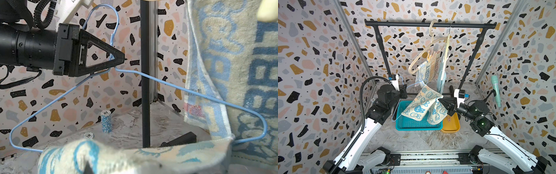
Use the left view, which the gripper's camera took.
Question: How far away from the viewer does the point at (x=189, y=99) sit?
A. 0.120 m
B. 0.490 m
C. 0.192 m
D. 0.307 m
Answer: D. 0.307 m

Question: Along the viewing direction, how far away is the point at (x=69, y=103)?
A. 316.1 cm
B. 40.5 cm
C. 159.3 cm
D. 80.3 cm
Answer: D. 80.3 cm

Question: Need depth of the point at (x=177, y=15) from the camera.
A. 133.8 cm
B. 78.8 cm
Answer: B. 78.8 cm

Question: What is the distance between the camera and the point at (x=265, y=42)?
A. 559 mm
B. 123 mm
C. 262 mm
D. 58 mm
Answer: C. 262 mm

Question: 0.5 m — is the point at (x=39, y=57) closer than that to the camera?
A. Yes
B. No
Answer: A. Yes

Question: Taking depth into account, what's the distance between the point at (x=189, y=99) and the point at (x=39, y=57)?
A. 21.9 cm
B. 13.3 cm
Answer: A. 21.9 cm

